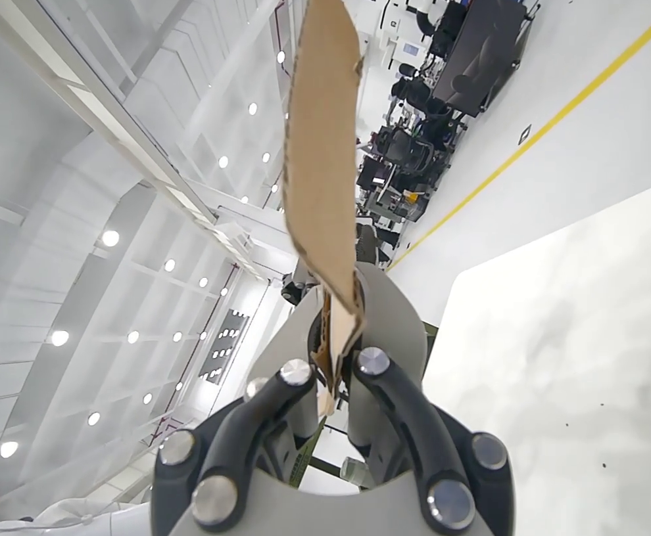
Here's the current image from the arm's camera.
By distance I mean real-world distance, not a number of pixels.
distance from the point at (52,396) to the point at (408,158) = 5.0 meters
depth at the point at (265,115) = 6.0 meters
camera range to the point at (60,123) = 3.3 meters
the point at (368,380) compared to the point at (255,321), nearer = the point at (368,380)
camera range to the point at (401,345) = 0.1 meters
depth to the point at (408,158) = 3.3 meters
